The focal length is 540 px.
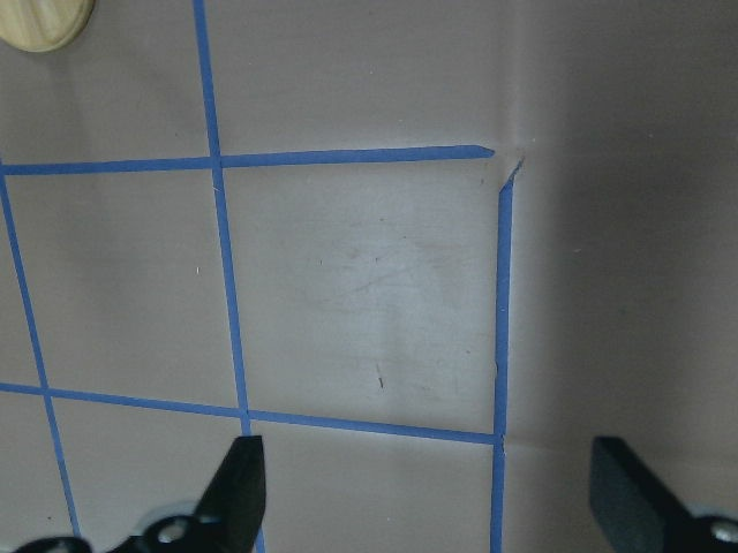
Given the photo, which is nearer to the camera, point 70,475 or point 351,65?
point 351,65

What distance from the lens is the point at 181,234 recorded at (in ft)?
1.573

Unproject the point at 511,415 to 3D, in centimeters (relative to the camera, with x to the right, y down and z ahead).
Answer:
(10.9, 11.5, 44.5)

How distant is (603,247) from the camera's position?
391 millimetres

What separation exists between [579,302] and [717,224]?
10.5cm

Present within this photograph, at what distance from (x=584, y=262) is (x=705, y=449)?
17.5cm

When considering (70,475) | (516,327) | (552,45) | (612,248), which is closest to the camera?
(552,45)

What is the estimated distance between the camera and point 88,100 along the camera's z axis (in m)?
0.467

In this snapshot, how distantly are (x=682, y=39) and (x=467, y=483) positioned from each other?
37.6 centimetres

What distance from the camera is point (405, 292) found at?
0.440 m

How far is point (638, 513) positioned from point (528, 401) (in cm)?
34.4

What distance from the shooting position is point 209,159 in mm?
453

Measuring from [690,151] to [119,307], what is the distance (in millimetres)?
498

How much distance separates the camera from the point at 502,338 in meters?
0.430

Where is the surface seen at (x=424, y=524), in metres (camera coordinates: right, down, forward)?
(0.042, 0.228, 0.494)

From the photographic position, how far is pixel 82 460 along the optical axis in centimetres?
58.5

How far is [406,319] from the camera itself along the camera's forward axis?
446 millimetres

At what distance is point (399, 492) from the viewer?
492 mm

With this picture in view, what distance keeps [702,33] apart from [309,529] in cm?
52.3

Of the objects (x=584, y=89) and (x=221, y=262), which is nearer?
(x=584, y=89)

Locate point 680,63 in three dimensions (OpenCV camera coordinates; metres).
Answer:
(0.196, -0.138, 0.349)

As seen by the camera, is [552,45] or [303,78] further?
[303,78]

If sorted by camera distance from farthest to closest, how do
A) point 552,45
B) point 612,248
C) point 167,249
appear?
point 167,249, point 612,248, point 552,45
